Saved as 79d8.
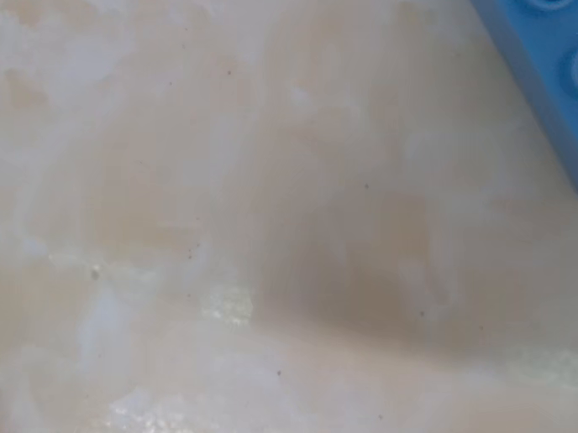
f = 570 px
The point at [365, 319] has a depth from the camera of 13.1 cm.
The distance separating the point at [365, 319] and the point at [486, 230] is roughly 3.3 cm.
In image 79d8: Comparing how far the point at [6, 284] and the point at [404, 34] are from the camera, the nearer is the point at [404, 34].
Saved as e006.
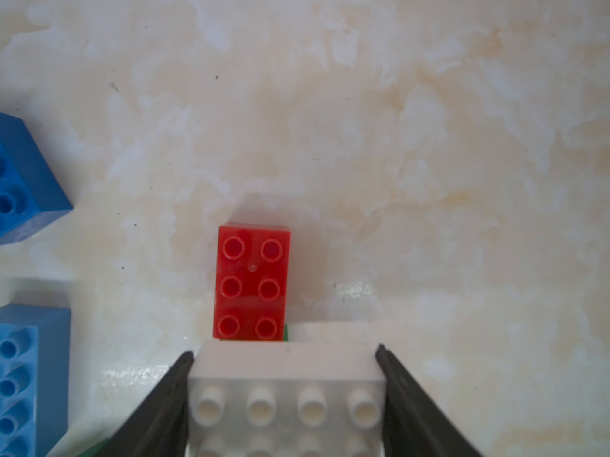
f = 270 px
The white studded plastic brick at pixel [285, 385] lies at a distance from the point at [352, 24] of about 15.1 cm.
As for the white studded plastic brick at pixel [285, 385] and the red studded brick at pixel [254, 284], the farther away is the red studded brick.
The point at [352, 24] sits 13.2 cm from the camera.
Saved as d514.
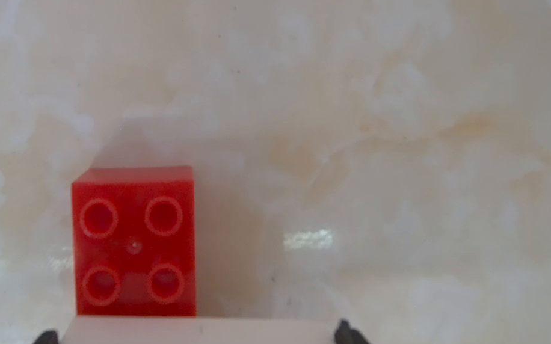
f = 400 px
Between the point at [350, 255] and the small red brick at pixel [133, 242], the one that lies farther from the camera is the point at [350, 255].
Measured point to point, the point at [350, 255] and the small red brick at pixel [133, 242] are 7.0 cm apart.
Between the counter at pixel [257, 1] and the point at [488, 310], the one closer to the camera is the counter at pixel [257, 1].
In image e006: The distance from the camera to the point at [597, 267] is 15.5 cm.
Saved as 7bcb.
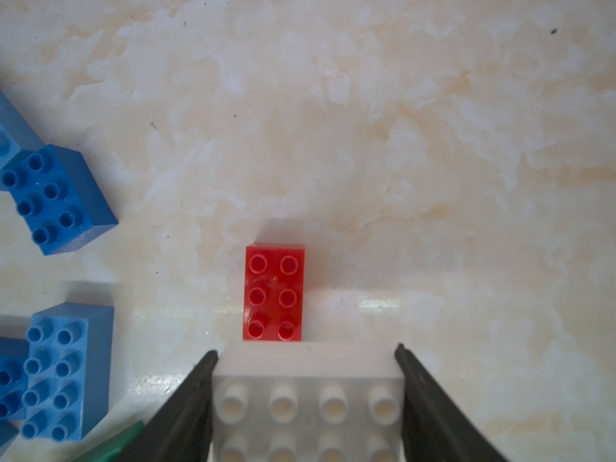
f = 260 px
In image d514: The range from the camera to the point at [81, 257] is 9.8 cm.
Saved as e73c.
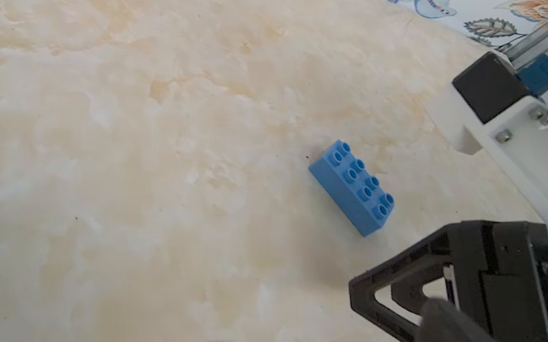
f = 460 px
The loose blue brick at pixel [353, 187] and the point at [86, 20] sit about 23.3 cm from each other.
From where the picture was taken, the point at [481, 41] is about 81.9 cm away.
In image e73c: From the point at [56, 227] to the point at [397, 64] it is 44.6 cm.
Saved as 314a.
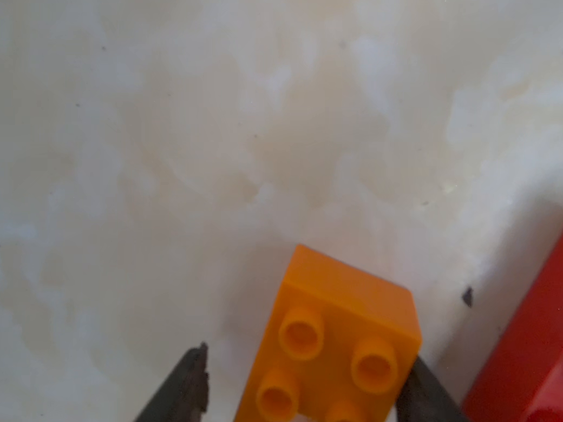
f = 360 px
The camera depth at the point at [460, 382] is 9.8 cm.
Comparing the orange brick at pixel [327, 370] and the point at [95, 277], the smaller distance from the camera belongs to the orange brick at pixel [327, 370].
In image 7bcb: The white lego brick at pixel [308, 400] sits 7.6 cm from the camera.
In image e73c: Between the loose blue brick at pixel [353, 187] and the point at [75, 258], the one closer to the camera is the point at [75, 258].
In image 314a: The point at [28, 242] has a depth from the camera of 11.8 cm.
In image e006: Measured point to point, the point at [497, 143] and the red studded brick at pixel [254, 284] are 14.1 cm apart.
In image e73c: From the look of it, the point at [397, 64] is 56.8 cm from the camera.
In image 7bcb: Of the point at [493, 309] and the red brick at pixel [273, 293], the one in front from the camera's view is the red brick at pixel [273, 293].
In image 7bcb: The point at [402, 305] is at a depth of 16.0 cm.
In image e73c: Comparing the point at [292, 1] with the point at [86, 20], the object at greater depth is the point at [292, 1].
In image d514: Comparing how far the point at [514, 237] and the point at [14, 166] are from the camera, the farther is the point at [514, 237].
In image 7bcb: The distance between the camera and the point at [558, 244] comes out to 15.9 cm.
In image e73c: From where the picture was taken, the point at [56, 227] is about 24.0 cm away.
